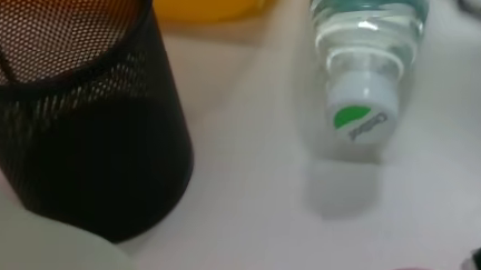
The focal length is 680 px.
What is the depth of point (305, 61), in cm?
36.6
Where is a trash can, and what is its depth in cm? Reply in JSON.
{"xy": [47, 49], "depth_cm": 29.6}
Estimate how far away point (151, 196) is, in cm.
28.9
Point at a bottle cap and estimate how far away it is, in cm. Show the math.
Location: (364, 102)
Opposite edges: (363, 71), (363, 143)
Apparent span = 143 - 71 = 72 px
Physical span ~ 3.3 cm
Distance from the camera = focal length * physical span / apparent span = 680 * 3.3 / 72 = 31.2 cm
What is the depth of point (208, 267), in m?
0.283
